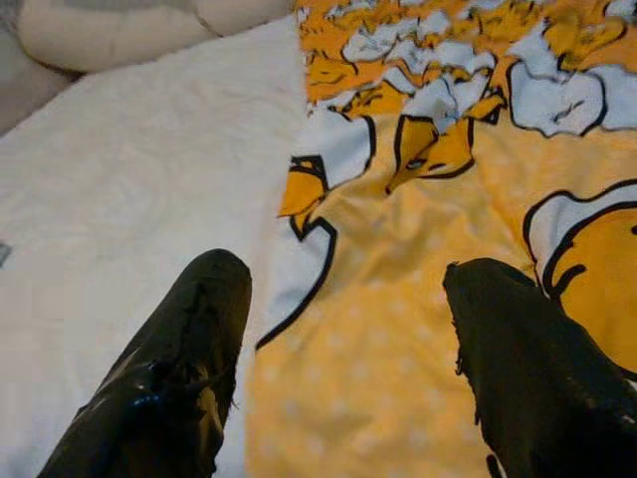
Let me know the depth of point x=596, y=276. 259 mm.
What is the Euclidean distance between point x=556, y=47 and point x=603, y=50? 50 mm.
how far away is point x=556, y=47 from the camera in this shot 506 mm.
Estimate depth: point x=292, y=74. 748 mm.
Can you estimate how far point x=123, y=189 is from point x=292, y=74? 369 mm.
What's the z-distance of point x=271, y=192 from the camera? 468 mm.
